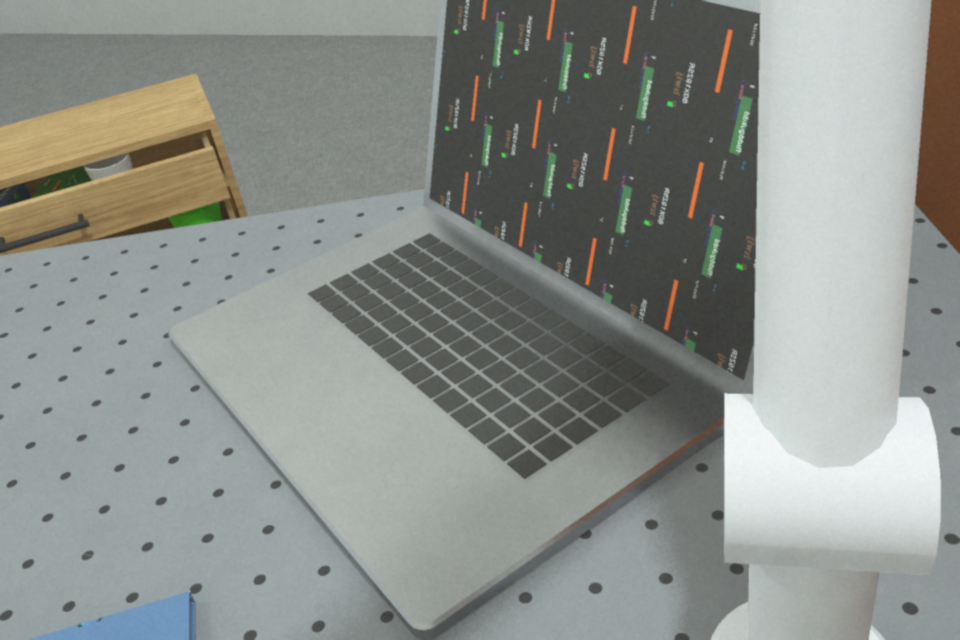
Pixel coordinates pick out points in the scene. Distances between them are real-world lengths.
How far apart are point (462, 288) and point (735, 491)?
397 millimetres

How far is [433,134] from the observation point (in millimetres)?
756

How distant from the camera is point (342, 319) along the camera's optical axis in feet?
2.19

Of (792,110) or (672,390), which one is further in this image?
(672,390)

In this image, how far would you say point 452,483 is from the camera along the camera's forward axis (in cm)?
52.3

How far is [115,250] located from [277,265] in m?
0.17

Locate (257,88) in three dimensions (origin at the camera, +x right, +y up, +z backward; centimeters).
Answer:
(-69.1, 71.9, -291.5)

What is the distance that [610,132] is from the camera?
594 millimetres

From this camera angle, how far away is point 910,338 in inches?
22.90

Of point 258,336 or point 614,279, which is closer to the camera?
point 614,279

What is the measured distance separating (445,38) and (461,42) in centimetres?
2.1

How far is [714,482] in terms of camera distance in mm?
511

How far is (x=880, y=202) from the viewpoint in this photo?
0.26 metres

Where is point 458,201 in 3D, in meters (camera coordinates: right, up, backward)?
(-0.017, 0.094, -0.743)

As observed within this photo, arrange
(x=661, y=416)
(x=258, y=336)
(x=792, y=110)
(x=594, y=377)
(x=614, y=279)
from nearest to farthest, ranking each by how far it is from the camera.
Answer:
(x=792, y=110) < (x=661, y=416) < (x=594, y=377) < (x=614, y=279) < (x=258, y=336)

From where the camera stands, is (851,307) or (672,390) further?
(672,390)

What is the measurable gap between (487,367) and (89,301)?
0.36 metres

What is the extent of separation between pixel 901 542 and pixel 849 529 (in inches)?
0.62

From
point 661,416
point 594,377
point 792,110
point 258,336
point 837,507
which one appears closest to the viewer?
point 792,110

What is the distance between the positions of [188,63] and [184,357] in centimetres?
280.3

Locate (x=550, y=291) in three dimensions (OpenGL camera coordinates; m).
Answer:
(0.049, 0.020, -0.659)

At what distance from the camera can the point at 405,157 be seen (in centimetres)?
236.5

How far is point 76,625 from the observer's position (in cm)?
48.3
